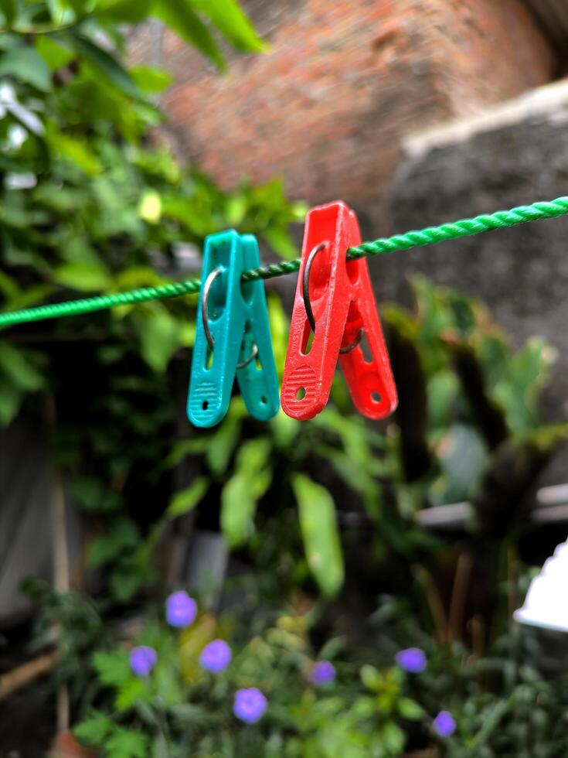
For the log: distance between the plastic clothespin at x=335, y=323 and the teal clothespin at x=232, y=336?
Answer:
My estimate is 0.033 meters.
How long is the teal clothespin at x=232, y=336, measured along its longest visible side?
Answer:
0.054 meters end to end.
Tell me the actual length of the plastic clothespin at x=335, y=323.
Answer:
0.059 meters, roughly.
